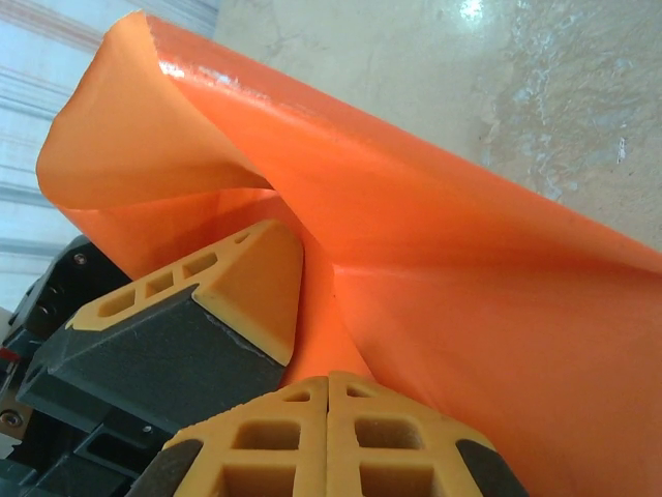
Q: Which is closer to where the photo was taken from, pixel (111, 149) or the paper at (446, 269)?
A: The paper at (446, 269)
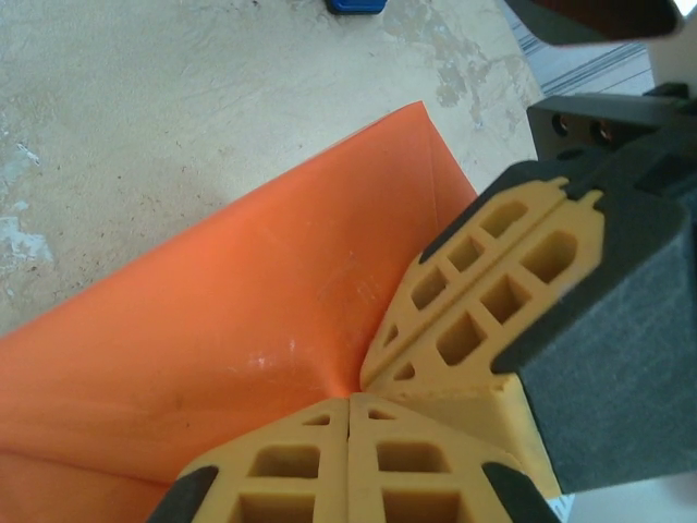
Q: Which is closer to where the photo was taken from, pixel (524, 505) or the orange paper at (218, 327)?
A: Pixel (524, 505)
